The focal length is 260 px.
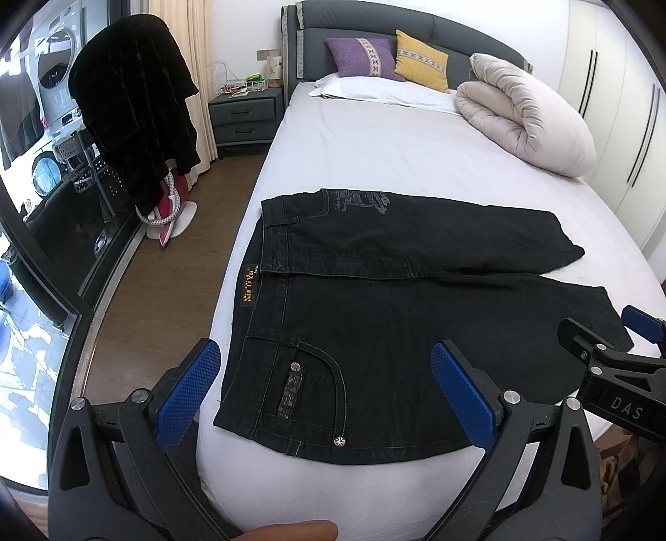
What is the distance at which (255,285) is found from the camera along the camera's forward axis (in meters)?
0.354

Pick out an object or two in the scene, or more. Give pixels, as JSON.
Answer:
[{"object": "bed", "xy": [375, 158]}]

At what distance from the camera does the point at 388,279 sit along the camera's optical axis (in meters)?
0.364

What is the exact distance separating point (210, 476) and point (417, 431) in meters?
0.231

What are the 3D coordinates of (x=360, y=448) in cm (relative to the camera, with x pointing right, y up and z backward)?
(3.4, -18.3, -21.9)

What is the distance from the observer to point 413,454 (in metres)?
0.213

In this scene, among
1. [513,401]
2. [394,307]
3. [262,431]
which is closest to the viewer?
[513,401]

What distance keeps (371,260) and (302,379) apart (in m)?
0.203

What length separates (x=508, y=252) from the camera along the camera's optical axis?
1.372 ft

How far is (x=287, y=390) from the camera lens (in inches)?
10.15

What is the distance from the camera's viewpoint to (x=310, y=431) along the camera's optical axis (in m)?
0.230

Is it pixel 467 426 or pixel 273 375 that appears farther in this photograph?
pixel 273 375

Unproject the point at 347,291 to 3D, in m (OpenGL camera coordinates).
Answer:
(0.027, -0.027, -0.350)

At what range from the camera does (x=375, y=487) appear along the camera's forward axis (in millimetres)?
191

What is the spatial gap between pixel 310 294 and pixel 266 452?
20.9 cm

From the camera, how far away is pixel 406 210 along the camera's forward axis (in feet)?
1.563

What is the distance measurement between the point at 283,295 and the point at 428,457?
0.272 metres

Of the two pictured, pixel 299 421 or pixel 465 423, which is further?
pixel 299 421
